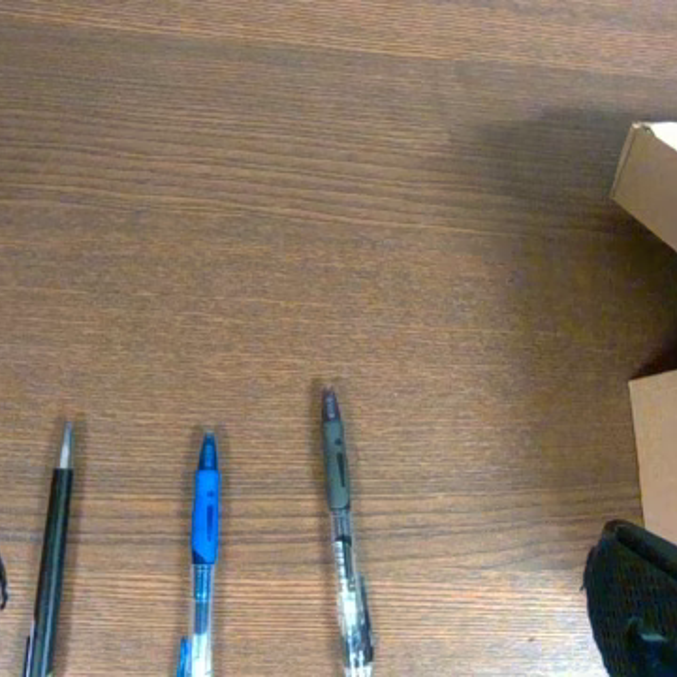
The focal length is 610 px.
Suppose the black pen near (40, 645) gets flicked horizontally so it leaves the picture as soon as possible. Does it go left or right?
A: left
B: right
A
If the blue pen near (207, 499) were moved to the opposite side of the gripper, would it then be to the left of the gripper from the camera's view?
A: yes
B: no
B
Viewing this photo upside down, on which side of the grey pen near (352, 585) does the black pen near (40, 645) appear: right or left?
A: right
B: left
A
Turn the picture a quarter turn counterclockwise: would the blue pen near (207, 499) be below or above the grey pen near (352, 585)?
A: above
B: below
B
